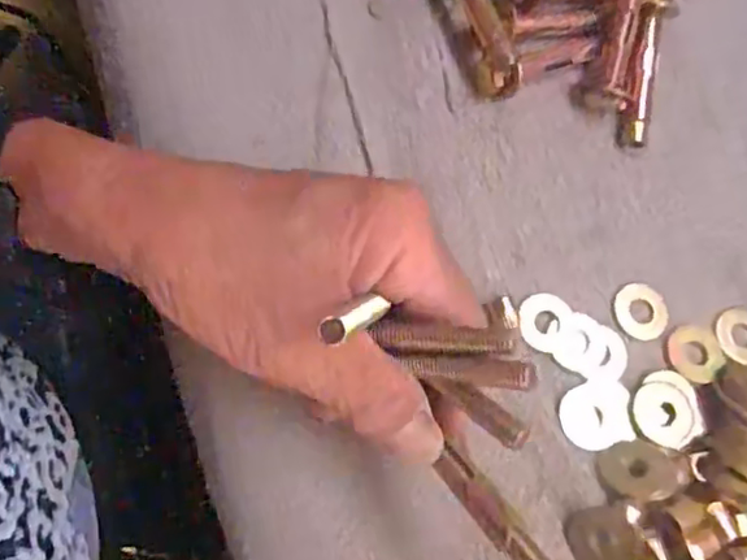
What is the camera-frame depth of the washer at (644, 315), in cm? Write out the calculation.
Edge pixels: (640, 283), (640, 341)
Real span across the view: about 2.1 cm
Span in pixels = 341 - 283 = 58 px
Focal length: about 730 px
Depth = focal length * real span / span in pixels = 730 * 2.1 / 58 = 26.4 cm
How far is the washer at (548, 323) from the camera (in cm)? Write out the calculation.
Edge pixels: (557, 296), (529, 347)
Real span across the view: about 2.0 cm
Span in pixels = sqrt((557 - 529)^2 + (347 - 296)^2) = 58 px
Depth = focal length * real span / span in pixels = 730 * 2.0 / 58 = 25.2 cm
